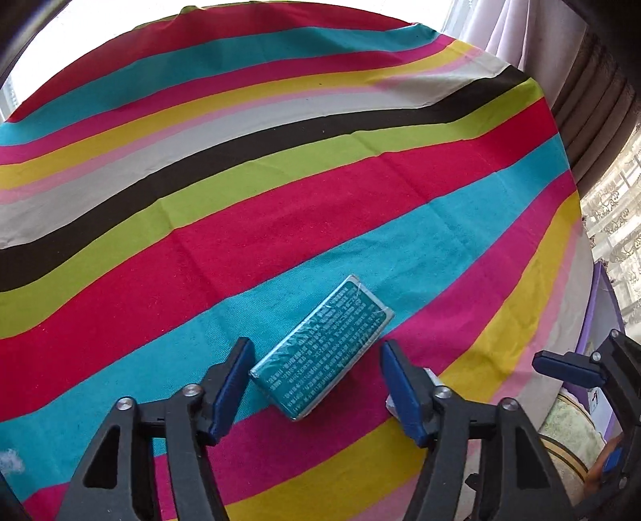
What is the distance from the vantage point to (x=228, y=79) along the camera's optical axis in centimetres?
24.7

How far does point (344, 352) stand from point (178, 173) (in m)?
0.195

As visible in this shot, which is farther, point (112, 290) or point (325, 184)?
point (325, 184)

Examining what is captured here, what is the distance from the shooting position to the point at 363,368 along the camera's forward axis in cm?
12.9

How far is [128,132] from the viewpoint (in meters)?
0.193

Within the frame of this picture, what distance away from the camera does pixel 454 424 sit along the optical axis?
2.20 inches

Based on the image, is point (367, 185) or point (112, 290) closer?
point (112, 290)

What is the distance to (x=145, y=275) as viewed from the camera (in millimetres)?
136

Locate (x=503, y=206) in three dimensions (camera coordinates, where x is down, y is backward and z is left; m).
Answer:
(-0.079, -0.212, -0.211)

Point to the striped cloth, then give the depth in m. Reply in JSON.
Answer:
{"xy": [281, 200], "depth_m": 0.172}

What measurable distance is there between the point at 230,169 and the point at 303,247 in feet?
0.323

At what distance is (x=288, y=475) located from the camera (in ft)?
0.326

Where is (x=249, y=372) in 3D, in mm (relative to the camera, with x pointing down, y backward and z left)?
(43, -103, 30)

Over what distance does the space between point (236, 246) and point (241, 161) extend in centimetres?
8.8

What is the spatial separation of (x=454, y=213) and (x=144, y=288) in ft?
0.823

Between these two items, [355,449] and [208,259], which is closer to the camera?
[355,449]

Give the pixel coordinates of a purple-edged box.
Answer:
(601, 305)

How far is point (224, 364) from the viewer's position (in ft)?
0.297

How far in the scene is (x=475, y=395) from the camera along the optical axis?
0.413ft

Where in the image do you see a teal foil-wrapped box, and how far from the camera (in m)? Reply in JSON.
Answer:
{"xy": [323, 353], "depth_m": 0.103}
